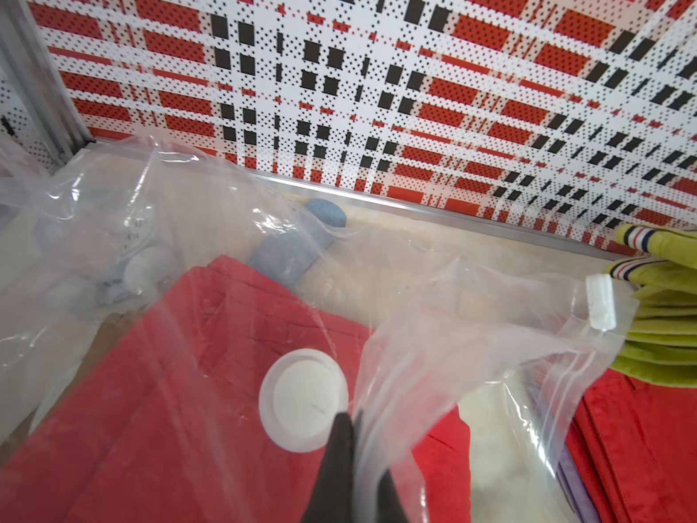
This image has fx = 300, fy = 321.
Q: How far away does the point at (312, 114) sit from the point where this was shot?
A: ~434 millimeters.
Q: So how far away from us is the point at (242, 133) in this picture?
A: ~453 millimeters.
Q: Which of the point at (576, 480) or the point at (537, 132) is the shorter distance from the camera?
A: The point at (576, 480).
